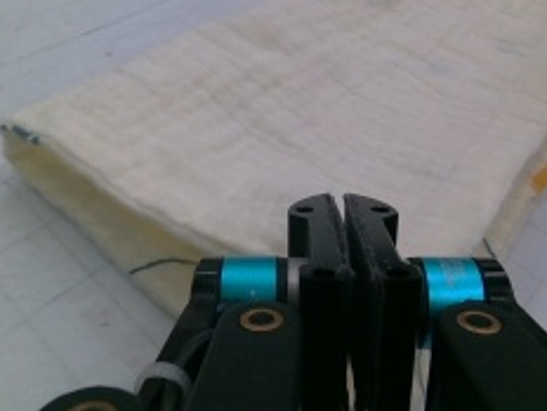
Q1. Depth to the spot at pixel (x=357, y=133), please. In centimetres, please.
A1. 19.8 centimetres

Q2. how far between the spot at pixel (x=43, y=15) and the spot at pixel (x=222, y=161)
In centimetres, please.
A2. 12.0 centimetres

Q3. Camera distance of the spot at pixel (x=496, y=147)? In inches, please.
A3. 7.6 inches

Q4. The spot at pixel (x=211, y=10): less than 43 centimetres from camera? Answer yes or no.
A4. yes

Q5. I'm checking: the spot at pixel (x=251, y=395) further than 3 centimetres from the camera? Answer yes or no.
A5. yes

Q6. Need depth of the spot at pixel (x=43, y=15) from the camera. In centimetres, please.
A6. 23.0 centimetres

